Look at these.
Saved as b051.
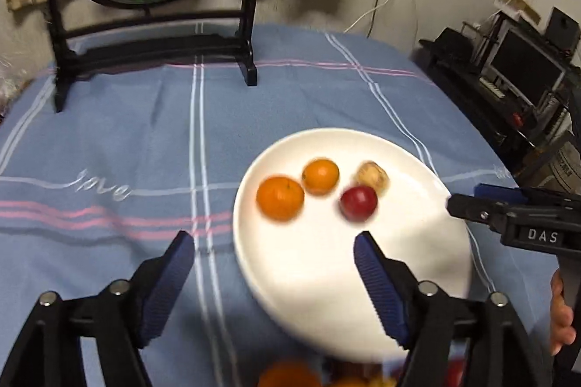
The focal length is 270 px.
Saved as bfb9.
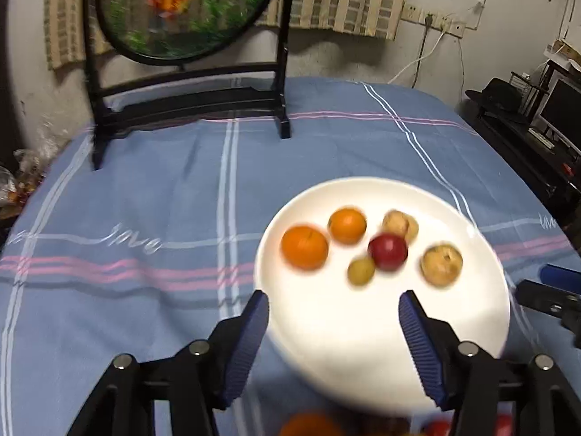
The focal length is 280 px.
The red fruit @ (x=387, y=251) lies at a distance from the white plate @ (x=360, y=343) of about nine centimetres.
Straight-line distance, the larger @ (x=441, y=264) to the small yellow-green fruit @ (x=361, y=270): eight centimetres.
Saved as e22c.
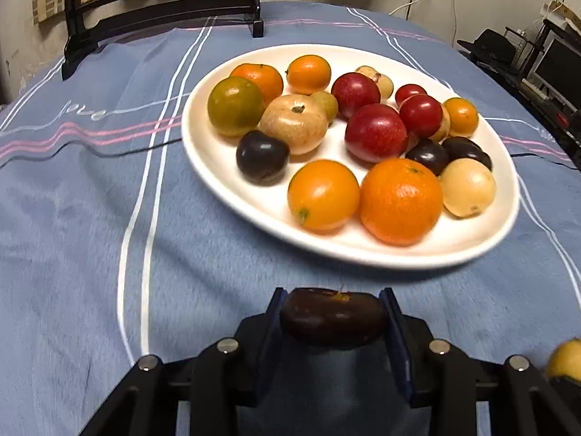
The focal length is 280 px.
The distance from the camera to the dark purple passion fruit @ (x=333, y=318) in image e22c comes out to nine centimetres.
